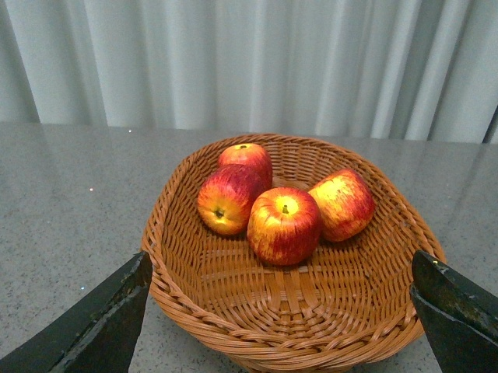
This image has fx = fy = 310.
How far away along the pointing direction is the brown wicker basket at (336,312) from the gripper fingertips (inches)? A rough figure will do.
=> 4 inches
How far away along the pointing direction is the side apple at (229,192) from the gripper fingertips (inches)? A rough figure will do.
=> 7 inches
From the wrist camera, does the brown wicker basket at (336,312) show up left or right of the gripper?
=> right
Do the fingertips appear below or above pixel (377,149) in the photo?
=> below
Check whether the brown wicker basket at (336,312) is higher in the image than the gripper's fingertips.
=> no
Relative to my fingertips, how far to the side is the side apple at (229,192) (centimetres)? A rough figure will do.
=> 3 centimetres to the left
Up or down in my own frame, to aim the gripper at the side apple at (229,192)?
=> down
